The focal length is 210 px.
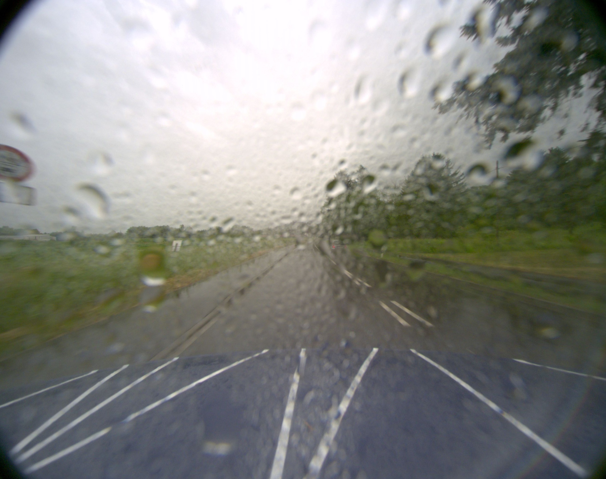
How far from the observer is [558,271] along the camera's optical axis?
995cm

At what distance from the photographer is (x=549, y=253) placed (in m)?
20.8

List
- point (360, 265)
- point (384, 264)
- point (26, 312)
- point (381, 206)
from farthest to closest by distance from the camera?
1. point (381, 206)
2. point (384, 264)
3. point (360, 265)
4. point (26, 312)

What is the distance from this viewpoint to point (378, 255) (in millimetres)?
17503

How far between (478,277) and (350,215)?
3773cm

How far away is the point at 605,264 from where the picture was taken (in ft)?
43.8

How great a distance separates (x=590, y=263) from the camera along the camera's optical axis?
13.7 m

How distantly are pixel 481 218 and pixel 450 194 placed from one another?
28.4 m

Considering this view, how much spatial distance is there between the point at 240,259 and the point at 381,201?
40165mm

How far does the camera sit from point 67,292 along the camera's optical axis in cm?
471

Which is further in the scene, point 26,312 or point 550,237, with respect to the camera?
point 550,237

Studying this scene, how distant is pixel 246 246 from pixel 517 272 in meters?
17.2

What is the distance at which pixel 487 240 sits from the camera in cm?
2547

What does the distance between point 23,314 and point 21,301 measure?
0.47 metres

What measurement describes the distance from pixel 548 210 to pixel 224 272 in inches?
2972

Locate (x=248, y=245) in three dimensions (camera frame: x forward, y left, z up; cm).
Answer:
(1908, 502, -37)

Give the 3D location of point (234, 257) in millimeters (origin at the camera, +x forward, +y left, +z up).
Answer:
(14558, 4773, -1063)

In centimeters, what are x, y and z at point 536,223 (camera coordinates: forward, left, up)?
(5692, -6216, 507)

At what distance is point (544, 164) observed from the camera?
174 ft

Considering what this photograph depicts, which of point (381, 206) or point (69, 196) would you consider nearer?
point (69, 196)

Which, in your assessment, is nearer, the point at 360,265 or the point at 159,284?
the point at 159,284

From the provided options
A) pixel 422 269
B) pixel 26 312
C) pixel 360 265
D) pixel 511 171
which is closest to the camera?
pixel 26 312

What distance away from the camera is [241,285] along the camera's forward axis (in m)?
7.10
